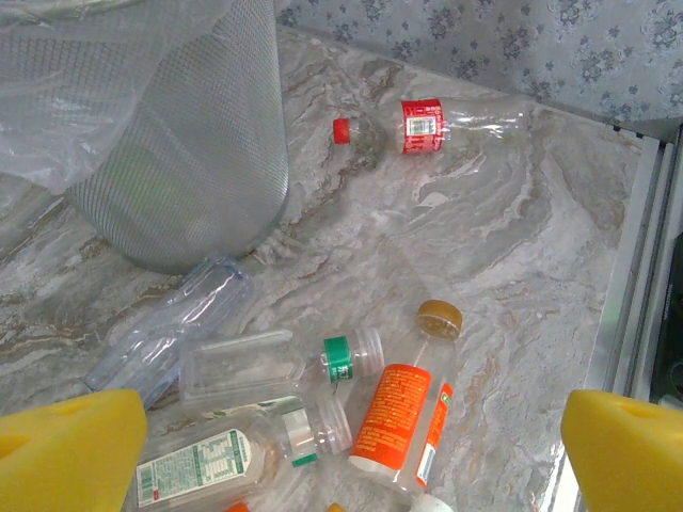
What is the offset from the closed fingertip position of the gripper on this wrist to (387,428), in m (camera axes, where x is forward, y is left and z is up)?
(0.202, -0.028, -0.086)

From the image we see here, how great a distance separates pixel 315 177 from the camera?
0.51 meters

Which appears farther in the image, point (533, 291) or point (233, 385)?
point (533, 291)

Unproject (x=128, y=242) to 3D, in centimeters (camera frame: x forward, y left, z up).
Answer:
(38.6, 20.2, 1.3)

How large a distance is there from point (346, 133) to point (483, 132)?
0.619ft

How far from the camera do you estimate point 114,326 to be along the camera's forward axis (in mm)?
405

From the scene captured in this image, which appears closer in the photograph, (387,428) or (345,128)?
(387,428)

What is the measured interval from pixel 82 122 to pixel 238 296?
0.650 ft

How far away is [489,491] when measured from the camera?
0.33m

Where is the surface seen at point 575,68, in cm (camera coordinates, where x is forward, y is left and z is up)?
(59.0, -32.6, 26.8)

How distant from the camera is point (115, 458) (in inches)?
3.31

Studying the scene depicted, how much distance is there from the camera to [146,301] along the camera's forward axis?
0.42 metres

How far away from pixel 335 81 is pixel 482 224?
1.029ft

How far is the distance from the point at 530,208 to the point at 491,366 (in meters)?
0.20

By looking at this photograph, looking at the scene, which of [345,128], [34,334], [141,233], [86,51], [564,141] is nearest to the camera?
[86,51]

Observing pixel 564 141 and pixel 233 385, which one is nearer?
pixel 233 385

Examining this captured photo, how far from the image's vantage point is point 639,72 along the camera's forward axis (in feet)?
1.82

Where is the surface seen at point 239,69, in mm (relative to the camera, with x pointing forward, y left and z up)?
(287, 74, 129)

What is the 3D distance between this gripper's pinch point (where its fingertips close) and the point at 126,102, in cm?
23.9

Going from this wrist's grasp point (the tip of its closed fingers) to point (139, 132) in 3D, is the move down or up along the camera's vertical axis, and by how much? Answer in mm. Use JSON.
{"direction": "up", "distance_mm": 116}

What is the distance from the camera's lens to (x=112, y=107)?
246 millimetres

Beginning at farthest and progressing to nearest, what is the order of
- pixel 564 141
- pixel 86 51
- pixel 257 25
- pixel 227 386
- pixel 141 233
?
pixel 564 141 → pixel 141 233 → pixel 227 386 → pixel 257 25 → pixel 86 51

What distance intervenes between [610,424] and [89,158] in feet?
0.98

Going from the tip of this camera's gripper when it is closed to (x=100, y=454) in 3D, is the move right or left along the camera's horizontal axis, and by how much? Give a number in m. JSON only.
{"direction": "left", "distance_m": 0.049}

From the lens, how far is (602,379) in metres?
0.38

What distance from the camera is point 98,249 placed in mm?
456

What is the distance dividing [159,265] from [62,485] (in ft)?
1.25
